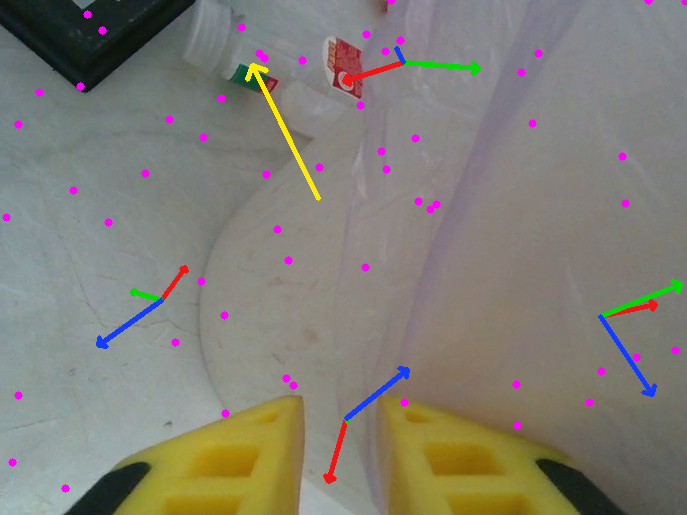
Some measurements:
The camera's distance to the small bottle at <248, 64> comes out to 26 centimeters.
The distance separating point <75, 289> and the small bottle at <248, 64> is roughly 17 centimeters.
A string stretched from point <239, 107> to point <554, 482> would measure 30 centimeters.
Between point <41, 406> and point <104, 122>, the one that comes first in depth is point <41, 406>.
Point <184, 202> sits 27 centimeters from the camera.
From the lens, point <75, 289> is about 23 centimeters away.
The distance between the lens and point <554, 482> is 6 centimeters.
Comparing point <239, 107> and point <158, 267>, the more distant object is point <239, 107>.
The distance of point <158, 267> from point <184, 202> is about 5 centimeters.
